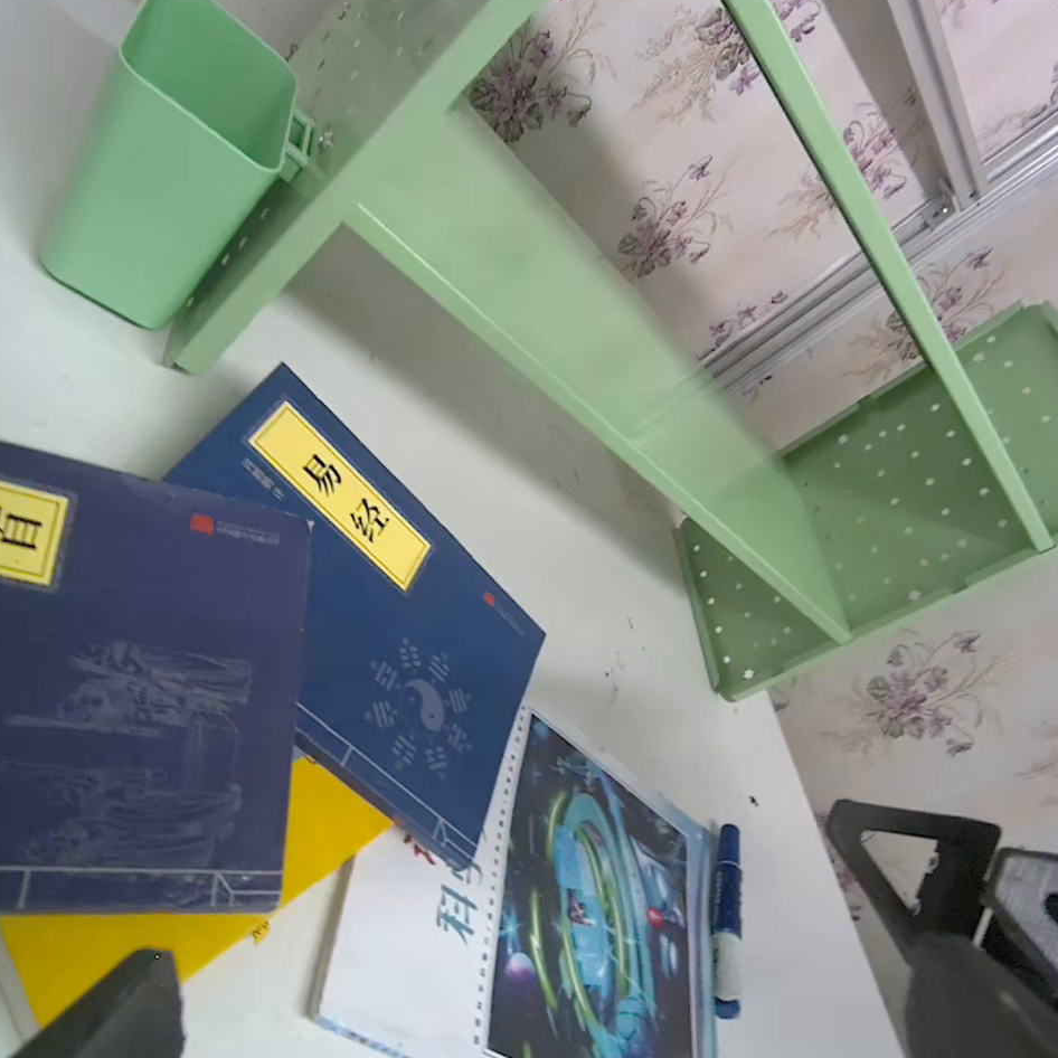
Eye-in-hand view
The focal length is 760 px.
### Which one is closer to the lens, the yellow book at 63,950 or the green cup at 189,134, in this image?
The yellow book.

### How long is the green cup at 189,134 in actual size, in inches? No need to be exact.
5 in.

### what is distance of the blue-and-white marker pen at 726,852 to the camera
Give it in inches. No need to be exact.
21 in.

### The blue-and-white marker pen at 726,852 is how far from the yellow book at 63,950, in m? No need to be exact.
0.43 m.

